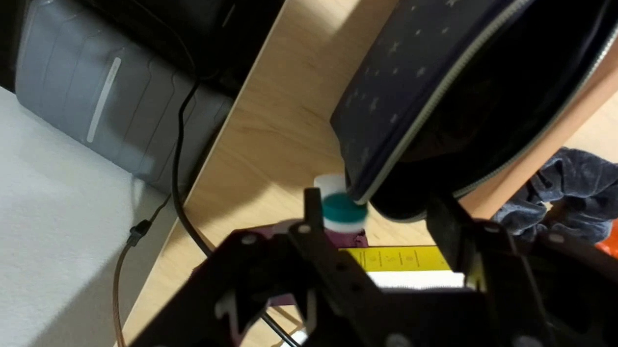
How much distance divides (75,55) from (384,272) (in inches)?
35.37

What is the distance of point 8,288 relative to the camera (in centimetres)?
65.1

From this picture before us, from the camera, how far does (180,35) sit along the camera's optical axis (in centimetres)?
78.8

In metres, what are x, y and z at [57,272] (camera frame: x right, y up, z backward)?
(-0.499, -0.197, -0.718)

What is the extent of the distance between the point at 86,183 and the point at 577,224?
1010mm

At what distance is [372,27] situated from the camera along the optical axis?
243 mm

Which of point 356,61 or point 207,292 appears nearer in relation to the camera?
point 207,292

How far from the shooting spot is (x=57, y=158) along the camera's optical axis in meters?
0.928

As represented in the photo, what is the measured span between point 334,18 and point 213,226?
207 mm

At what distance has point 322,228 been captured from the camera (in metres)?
0.128

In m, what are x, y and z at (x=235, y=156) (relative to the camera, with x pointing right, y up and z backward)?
(-0.060, 0.014, -0.298)

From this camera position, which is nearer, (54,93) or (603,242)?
(603,242)

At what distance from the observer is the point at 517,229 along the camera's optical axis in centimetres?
26.7

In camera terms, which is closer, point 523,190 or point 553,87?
point 553,87

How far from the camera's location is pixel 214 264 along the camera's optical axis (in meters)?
0.104

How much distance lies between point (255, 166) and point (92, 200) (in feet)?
2.540

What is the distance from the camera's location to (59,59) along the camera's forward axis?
85.9 centimetres

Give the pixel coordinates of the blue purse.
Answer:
(388, 96)
